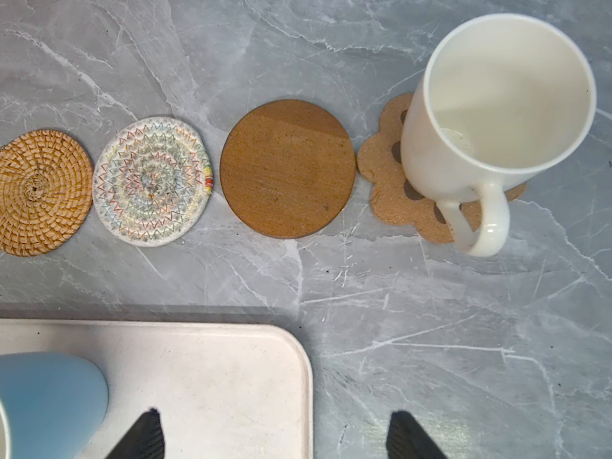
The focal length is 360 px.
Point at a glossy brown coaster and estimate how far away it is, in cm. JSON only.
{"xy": [288, 167], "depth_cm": 28.7}
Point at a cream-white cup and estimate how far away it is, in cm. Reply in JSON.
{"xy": [502, 108], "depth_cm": 23.3}
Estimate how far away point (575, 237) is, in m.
0.266
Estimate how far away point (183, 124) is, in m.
0.309
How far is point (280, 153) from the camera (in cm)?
29.0
